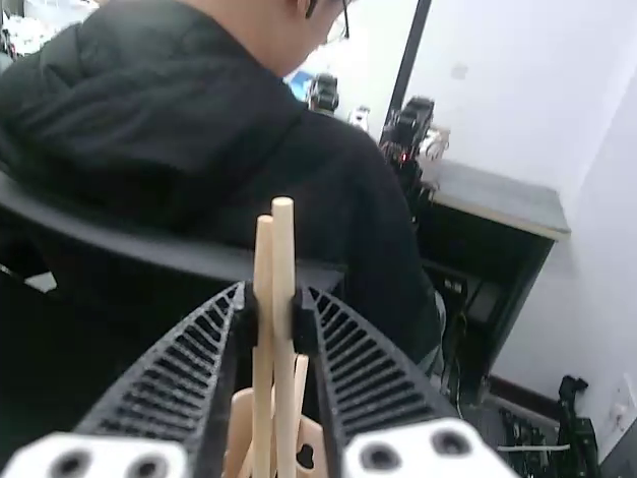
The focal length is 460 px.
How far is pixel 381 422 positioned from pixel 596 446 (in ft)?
4.323

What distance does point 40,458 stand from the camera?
0.072 m

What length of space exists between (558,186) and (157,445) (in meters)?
1.510

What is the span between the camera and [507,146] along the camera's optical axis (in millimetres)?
1424

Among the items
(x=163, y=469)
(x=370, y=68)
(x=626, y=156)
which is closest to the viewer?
(x=163, y=469)

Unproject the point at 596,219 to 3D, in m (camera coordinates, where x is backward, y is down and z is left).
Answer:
(-1.227, -0.054, -0.753)

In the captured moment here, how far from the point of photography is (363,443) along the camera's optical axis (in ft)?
0.251

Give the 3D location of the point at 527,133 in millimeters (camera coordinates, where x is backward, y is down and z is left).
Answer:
(-1388, -321, -638)

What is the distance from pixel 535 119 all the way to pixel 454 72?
29.0 centimetres

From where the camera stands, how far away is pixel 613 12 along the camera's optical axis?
120.5 cm

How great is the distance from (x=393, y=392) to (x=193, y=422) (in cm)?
3.9

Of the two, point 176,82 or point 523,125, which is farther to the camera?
point 523,125

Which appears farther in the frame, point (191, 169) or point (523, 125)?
point (523, 125)

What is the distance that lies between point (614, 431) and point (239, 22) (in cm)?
121.5

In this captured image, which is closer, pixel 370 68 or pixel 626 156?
pixel 626 156

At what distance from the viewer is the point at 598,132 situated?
128.3 centimetres

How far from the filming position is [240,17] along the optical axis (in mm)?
408

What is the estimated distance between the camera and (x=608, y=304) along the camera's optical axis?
3.888ft

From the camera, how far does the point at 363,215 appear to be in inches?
15.98

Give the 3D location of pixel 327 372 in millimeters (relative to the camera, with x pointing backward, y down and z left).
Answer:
(-98, 29, -2)

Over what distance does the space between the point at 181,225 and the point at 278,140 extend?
0.342ft

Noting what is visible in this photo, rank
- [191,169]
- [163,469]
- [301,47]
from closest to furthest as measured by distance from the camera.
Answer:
[163,469], [191,169], [301,47]

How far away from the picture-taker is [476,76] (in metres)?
1.423
